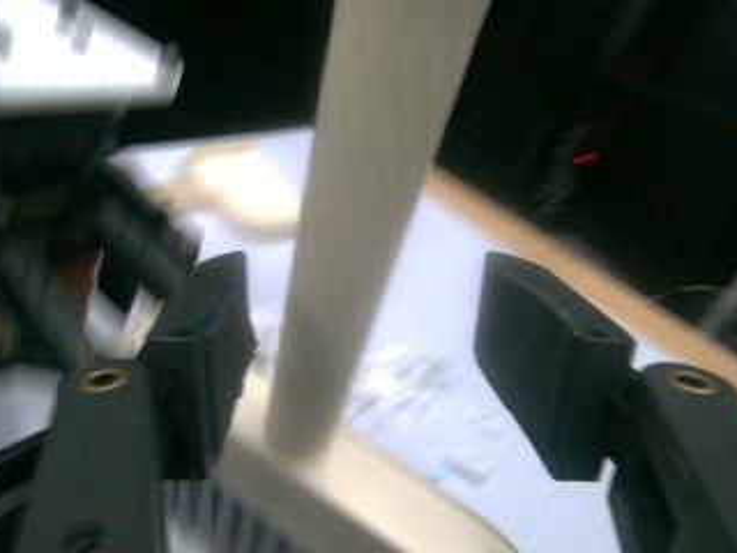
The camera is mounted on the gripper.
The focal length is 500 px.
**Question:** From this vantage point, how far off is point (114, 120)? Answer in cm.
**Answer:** about 17.8 cm

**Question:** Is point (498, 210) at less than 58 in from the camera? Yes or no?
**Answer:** yes

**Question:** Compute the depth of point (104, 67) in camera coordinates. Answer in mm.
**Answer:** about 154 mm

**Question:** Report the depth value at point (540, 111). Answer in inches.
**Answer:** about 67.4 in

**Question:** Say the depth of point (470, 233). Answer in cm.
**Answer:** about 53.6 cm

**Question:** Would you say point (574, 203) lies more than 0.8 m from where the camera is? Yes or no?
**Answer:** yes

